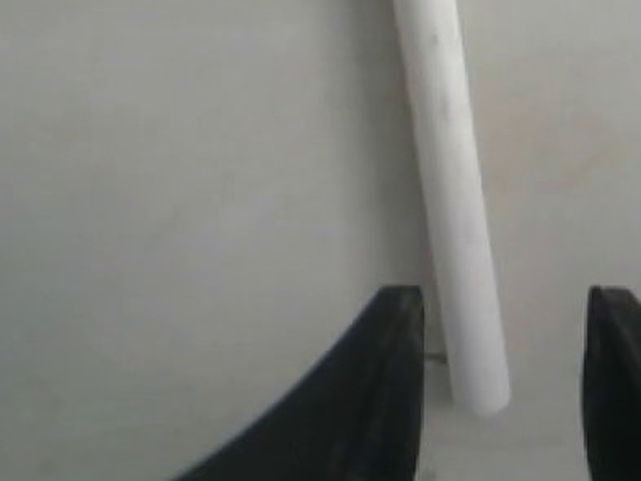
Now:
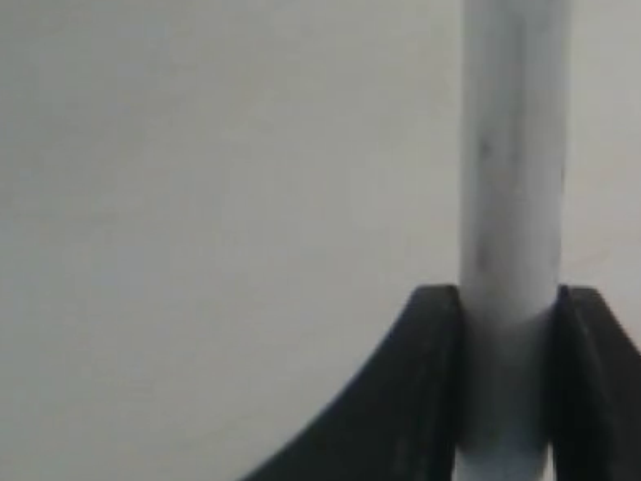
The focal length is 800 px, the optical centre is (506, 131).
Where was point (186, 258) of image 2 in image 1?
out of view
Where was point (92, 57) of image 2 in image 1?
out of view
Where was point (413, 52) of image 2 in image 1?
out of view
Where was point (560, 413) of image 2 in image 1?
on the gripper
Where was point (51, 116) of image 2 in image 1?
out of view
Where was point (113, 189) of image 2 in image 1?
out of view
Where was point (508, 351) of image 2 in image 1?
moved
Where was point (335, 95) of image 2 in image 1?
out of view
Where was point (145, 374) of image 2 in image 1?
out of view
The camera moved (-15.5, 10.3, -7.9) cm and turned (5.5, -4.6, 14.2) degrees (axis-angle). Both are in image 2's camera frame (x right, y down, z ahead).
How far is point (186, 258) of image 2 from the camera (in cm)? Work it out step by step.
Match in image 1: out of view, so can't triangulate
Estimated depth ≈ 24.6 cm
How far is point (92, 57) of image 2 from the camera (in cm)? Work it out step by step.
Match in image 1: out of view, so can't triangulate
Estimated depth ≈ 23.9 cm
